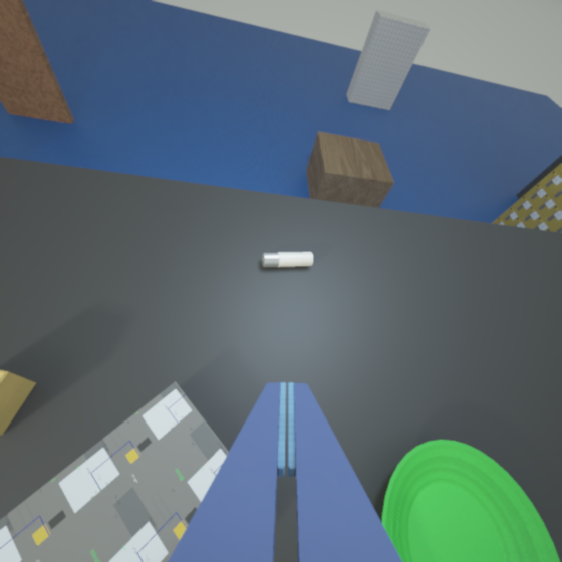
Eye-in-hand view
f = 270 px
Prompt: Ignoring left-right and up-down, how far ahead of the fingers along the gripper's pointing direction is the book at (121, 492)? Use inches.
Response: 1.6 inches

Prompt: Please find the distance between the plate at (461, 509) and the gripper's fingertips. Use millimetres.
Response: 262 millimetres

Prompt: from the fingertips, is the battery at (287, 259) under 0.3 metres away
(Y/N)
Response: Y

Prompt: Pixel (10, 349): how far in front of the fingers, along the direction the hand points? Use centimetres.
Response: 11.6 centimetres

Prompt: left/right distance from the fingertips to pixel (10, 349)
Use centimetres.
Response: 25.4 centimetres to the left

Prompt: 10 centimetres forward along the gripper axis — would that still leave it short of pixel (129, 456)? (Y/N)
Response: N

